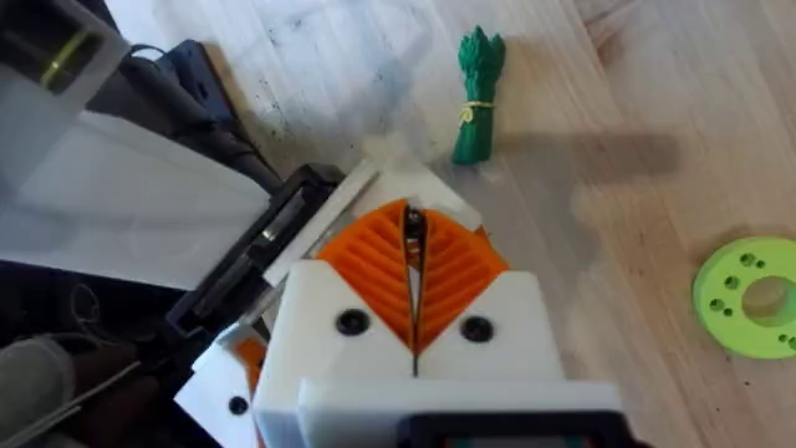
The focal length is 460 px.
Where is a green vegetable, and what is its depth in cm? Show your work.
Pixel: (478, 92)
Opposite edges: (474, 163), (482, 30)
Size in pixels = sqrt((482 - 474)^2 + (163 - 30)^2) = 133 px
Actual size ≈ 9.8 cm
Distance from the camera = focal length * actual size / size in pixels = 460 * 9.8 / 133 = 33.9 cm
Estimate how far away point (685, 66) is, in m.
0.331
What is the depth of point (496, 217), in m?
0.374
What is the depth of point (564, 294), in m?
0.370
